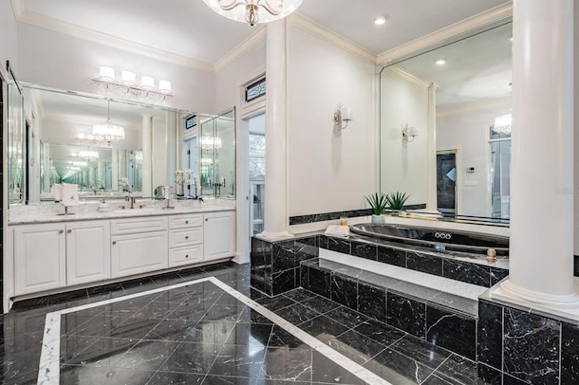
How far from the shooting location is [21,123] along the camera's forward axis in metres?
2.87

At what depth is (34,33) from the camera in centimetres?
310

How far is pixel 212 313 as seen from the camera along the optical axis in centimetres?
247

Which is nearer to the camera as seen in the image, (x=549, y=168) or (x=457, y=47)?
(x=549, y=168)

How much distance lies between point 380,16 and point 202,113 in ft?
8.85

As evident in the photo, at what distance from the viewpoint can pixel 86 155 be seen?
351 centimetres

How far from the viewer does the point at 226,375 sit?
5.48 feet

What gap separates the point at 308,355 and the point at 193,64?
4076mm

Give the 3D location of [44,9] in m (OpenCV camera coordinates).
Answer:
(-2.57, -1.92, 2.97)

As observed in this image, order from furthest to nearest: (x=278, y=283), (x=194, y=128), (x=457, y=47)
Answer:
(x=194, y=128), (x=457, y=47), (x=278, y=283)

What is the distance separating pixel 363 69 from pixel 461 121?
4.84 ft

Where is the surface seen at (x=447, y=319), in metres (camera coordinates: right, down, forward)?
(1.04, 0.83, 1.91)

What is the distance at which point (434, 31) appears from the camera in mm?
3528

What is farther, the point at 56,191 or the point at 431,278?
the point at 56,191

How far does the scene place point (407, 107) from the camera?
4.09m

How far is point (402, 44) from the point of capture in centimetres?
385

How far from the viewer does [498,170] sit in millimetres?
3124

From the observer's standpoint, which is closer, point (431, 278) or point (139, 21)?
point (431, 278)

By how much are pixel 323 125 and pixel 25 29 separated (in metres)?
3.42

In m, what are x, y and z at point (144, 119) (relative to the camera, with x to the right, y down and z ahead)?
(-1.97, -1.00, 3.89)

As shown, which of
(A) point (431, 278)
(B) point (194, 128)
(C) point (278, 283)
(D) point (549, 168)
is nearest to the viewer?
(D) point (549, 168)

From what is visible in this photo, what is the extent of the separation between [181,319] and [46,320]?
3.52ft

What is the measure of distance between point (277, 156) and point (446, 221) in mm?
2090
